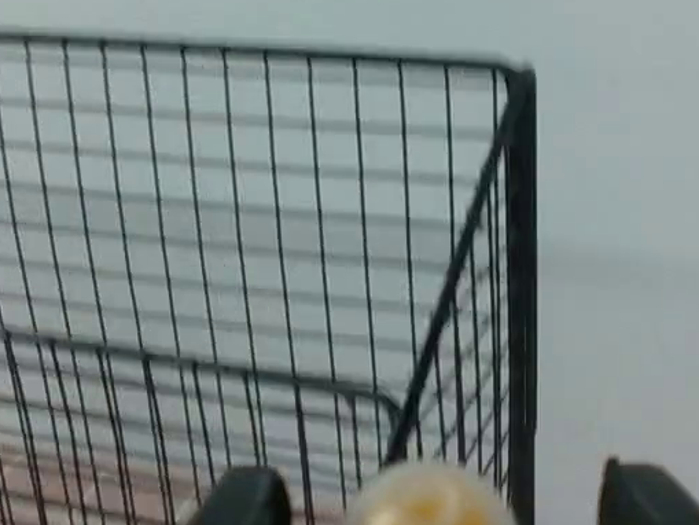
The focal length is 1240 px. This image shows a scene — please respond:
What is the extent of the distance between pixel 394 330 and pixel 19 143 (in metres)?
0.19

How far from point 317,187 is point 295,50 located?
59 millimetres

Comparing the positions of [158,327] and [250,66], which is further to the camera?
[158,327]

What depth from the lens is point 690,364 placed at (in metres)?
0.49

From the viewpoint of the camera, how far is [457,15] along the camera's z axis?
17.56 inches

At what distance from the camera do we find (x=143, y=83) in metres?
0.51

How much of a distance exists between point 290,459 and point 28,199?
0.17m

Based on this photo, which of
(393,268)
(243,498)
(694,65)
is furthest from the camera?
(393,268)

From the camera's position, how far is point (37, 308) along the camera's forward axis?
1.955 feet

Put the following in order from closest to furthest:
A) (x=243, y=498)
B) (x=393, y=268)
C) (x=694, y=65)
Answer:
(x=243, y=498) → (x=694, y=65) → (x=393, y=268)

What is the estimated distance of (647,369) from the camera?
0.49 m

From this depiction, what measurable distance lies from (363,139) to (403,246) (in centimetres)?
4.7

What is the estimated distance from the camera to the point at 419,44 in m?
0.46

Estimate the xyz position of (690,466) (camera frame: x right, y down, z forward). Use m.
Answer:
(0.140, 0.084, 0.508)

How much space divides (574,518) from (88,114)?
0.886 ft

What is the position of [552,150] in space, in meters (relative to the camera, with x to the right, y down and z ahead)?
(0.076, -0.042, 0.459)

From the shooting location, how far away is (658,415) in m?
0.50

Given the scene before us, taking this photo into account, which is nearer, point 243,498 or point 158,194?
point 243,498

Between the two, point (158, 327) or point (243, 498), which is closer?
point (243, 498)

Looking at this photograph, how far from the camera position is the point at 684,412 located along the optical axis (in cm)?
49.9

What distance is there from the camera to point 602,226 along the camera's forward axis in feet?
1.54

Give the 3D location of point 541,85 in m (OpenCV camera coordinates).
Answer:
(0.070, -0.064, 0.447)

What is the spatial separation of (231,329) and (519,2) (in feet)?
0.66
